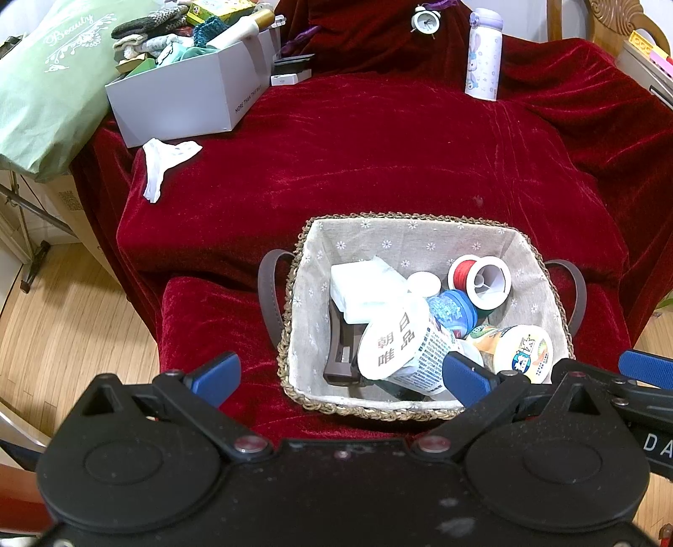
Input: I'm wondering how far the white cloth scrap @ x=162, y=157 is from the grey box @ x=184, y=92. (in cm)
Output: 9.4 cm
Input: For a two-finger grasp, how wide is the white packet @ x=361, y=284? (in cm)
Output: 6.1 cm
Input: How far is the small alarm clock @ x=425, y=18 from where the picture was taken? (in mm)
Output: 429 mm
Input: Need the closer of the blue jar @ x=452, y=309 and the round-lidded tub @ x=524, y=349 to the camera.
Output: the round-lidded tub
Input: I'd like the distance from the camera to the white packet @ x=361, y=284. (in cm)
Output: 28.1 cm
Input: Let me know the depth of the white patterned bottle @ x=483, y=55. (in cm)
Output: 42.8 cm
